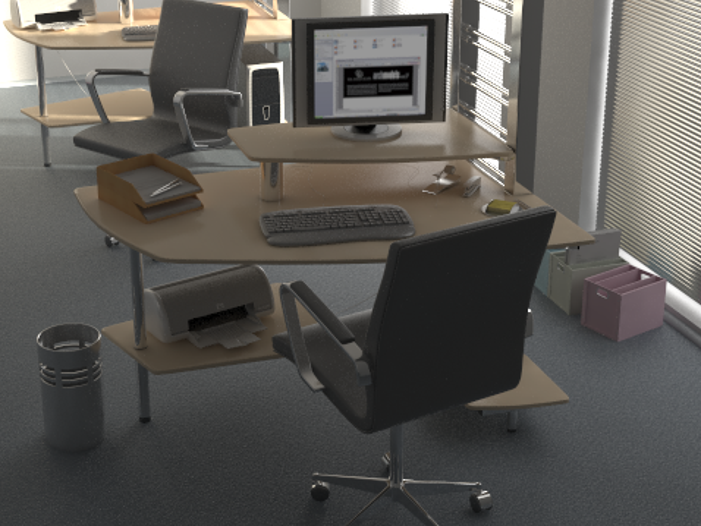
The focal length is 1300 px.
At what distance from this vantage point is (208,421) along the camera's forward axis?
175 inches

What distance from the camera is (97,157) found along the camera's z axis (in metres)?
6.99

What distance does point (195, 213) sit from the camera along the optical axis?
4.23m

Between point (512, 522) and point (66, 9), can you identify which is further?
point (66, 9)

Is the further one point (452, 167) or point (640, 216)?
point (640, 216)

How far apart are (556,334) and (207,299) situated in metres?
1.45

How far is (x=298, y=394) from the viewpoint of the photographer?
4.63 metres

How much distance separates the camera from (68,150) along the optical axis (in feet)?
23.3

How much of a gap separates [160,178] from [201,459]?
938 millimetres

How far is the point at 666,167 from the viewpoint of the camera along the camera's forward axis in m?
5.24

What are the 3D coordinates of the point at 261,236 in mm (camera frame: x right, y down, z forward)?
(-277, -82, 4049)

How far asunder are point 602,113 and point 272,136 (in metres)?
1.80

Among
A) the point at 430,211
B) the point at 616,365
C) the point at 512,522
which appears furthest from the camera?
the point at 616,365

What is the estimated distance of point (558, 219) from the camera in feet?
13.8

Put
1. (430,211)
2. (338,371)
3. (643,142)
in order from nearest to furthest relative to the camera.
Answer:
(338,371) < (430,211) < (643,142)

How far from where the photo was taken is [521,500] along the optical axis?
4.07 metres

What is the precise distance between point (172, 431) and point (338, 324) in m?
1.15

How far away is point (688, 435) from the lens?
4435 millimetres

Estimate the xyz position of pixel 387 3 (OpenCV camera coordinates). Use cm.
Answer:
(22, -156, 783)

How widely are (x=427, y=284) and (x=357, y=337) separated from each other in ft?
1.90

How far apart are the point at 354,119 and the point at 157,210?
748 millimetres

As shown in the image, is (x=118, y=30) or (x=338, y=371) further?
(x=118, y=30)

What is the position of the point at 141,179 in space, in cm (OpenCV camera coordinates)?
(-70, -28, 431)
